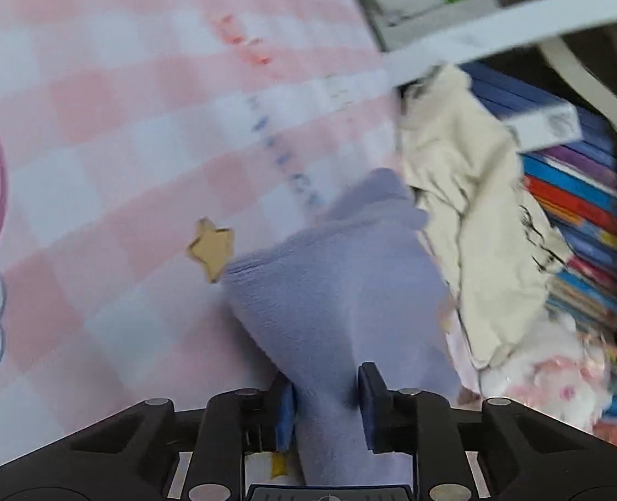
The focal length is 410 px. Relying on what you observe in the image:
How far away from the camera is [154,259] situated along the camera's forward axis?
13.8 cm

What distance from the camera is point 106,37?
13.4 cm

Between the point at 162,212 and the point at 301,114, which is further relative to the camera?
the point at 301,114

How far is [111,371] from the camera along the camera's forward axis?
0.373 feet

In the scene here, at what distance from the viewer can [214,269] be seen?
16.1 cm

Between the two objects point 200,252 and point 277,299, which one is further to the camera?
point 200,252

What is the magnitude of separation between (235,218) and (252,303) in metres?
0.054

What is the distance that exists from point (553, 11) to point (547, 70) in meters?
0.142

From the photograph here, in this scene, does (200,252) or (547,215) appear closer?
(200,252)

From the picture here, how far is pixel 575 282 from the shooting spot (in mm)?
481

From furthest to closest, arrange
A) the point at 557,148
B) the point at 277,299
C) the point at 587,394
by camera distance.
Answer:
the point at 557,148 > the point at 587,394 > the point at 277,299

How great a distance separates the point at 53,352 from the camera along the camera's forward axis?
0.326 ft

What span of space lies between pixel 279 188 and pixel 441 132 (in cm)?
24.0

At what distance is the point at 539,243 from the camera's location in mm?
450

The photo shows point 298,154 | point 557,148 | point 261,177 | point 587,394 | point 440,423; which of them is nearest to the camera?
point 440,423

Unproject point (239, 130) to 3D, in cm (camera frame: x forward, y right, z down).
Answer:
(19.1, -3.4, -5.8)

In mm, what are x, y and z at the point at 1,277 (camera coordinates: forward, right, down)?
(91, -85, 6)

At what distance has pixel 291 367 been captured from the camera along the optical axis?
12.7cm

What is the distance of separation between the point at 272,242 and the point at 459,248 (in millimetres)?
274

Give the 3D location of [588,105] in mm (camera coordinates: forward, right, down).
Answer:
(407, 347, -190)

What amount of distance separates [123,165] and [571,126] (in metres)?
0.433

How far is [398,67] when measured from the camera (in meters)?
0.411

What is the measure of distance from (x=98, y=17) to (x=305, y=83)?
0.151 m
